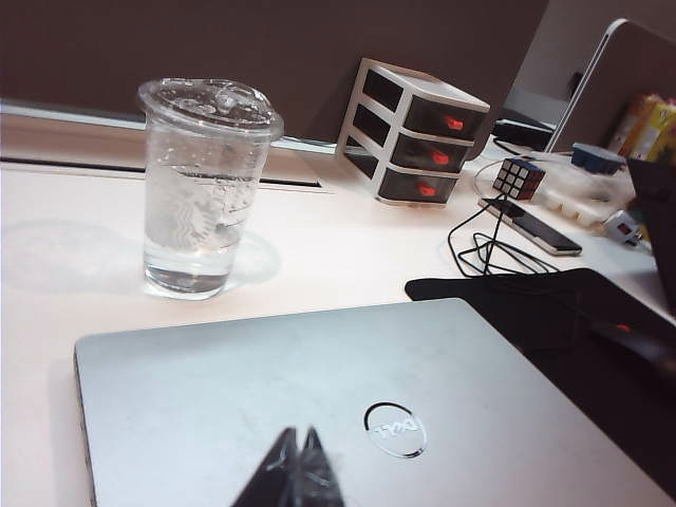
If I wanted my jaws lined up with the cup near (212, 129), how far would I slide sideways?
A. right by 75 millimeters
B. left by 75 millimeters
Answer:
B
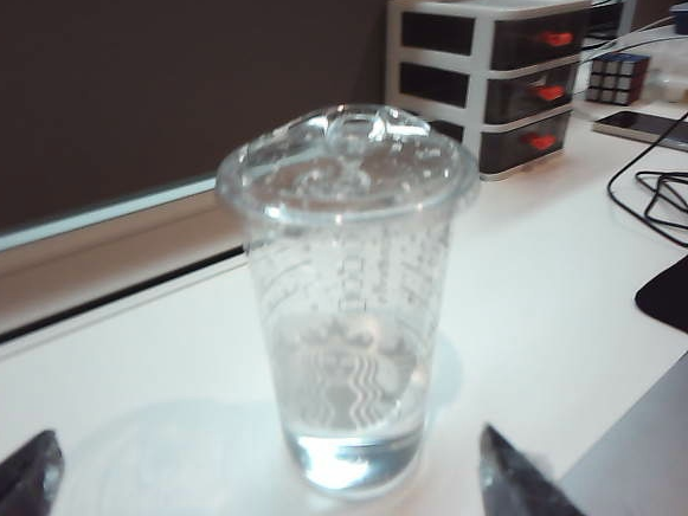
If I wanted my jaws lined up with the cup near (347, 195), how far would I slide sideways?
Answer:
Right by 18 millimeters.
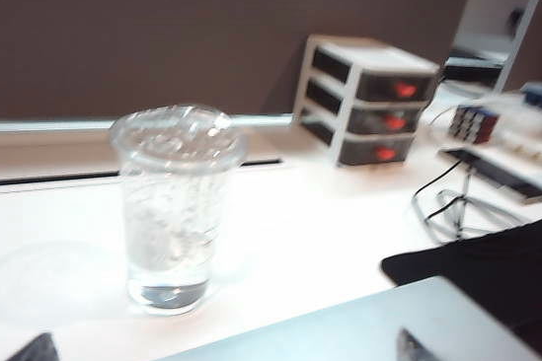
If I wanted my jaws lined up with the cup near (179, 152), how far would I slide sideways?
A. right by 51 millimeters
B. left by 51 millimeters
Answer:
B
